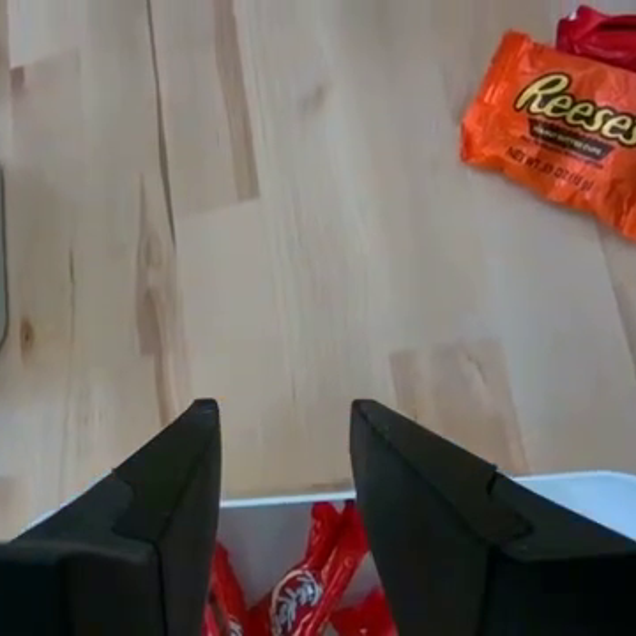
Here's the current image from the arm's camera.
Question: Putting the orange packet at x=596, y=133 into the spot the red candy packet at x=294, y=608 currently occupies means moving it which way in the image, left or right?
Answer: left

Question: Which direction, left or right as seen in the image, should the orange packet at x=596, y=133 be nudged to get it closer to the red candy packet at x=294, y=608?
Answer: left

